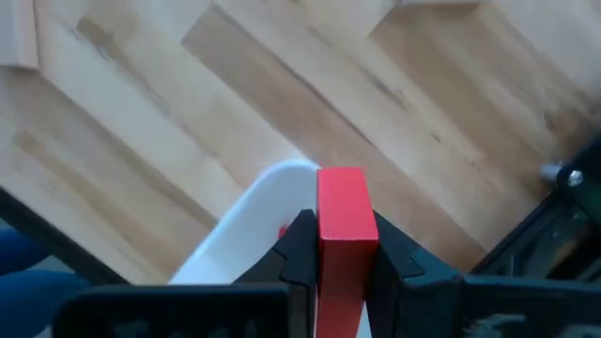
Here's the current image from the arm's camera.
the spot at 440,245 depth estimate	10 inches
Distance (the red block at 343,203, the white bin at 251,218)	7 inches
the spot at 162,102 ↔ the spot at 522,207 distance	12 inches
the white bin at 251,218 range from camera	10 inches
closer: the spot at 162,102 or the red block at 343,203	the red block at 343,203
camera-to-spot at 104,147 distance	9 inches
